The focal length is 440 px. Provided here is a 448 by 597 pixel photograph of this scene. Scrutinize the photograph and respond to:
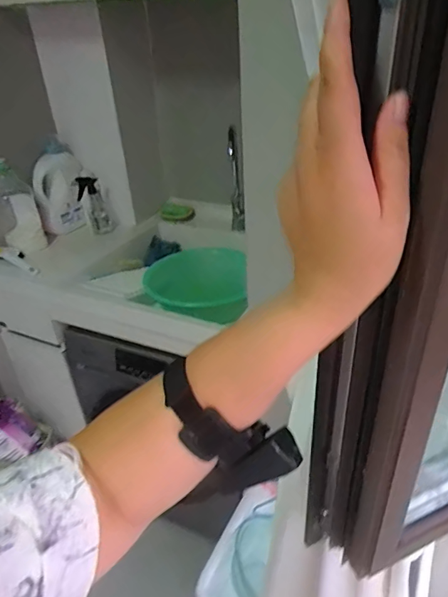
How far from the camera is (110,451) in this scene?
342mm

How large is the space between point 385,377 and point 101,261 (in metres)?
1.172

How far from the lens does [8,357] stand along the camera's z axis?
1.490m

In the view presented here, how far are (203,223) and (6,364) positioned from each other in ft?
2.661

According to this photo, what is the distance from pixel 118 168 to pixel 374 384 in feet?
4.186

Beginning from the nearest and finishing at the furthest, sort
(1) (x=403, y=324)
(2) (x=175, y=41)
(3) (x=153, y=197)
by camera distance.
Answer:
(1) (x=403, y=324), (2) (x=175, y=41), (3) (x=153, y=197)

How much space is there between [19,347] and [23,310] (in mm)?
174

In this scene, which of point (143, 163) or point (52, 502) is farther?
point (143, 163)

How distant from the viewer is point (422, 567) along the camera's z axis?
969 mm

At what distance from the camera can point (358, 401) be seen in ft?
1.201

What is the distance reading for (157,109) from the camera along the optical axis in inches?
52.58

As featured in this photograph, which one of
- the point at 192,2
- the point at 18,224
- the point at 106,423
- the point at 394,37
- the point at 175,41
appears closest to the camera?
the point at 394,37

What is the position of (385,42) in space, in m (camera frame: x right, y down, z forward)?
(0.088, -0.139, 0.238)

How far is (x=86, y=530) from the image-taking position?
0.998 ft

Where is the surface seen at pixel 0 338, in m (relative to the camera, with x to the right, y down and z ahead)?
(-0.715, 0.129, 1.458)

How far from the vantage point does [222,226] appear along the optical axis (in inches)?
58.85

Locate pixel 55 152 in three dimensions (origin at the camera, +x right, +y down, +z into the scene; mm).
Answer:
(-496, -432, 1341)

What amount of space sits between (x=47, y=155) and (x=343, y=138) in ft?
4.137

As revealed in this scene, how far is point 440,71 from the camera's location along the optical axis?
0.218 meters

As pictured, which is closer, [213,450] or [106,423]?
[213,450]

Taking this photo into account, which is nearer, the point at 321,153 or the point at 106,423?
the point at 321,153

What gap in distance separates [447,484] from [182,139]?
1238mm

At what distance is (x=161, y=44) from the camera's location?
1.129m
